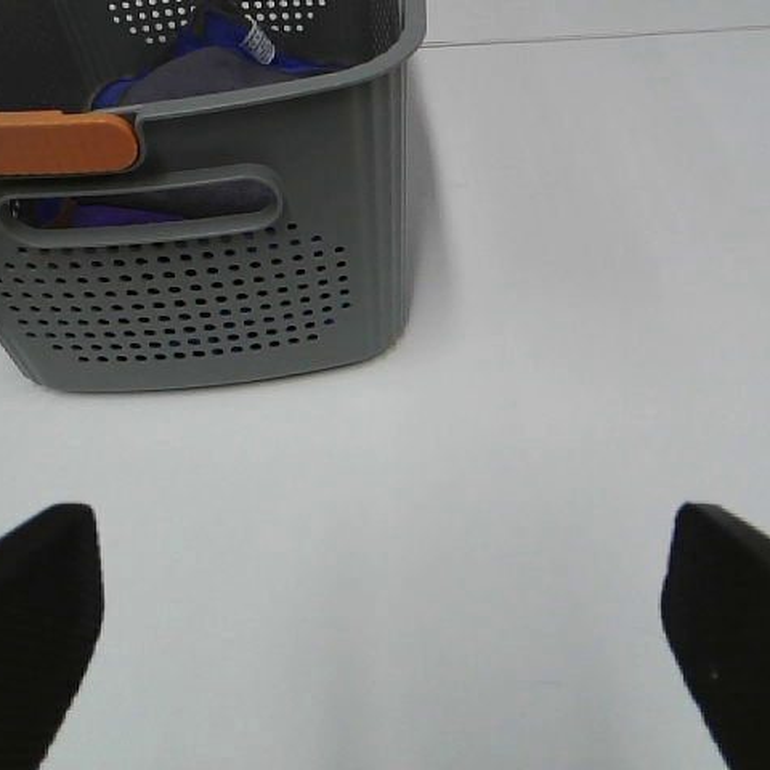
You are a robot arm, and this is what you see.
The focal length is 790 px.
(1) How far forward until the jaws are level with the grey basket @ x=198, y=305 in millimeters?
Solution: 267 mm more.
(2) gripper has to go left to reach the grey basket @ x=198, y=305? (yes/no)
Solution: Yes
